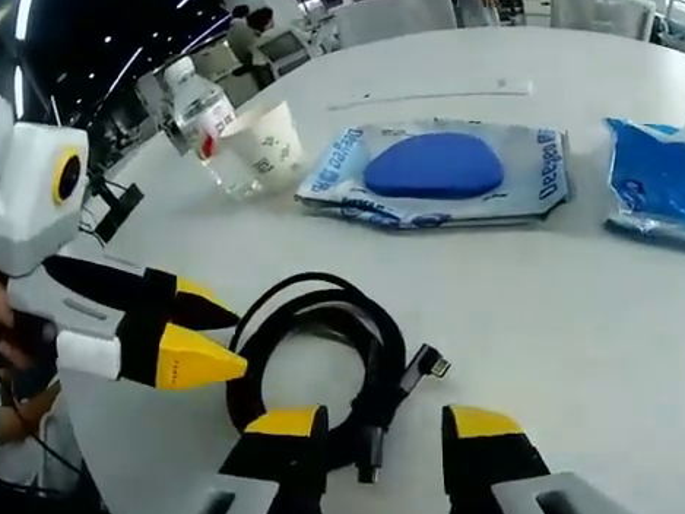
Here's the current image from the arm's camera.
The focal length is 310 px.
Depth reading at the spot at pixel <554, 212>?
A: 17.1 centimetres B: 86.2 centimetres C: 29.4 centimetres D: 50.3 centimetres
A: 17.1 centimetres
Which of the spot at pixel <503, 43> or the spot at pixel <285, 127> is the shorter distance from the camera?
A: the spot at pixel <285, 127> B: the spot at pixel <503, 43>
A: the spot at pixel <285, 127>
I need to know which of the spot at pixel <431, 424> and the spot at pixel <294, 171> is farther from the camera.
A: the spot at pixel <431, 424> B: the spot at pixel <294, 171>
B: the spot at pixel <294, 171>
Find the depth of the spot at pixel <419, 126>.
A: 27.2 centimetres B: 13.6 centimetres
A: 27.2 centimetres
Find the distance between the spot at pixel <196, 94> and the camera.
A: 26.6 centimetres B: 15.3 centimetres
A: 26.6 centimetres
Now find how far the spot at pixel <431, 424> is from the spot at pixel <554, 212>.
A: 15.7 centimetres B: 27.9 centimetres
A: 15.7 centimetres
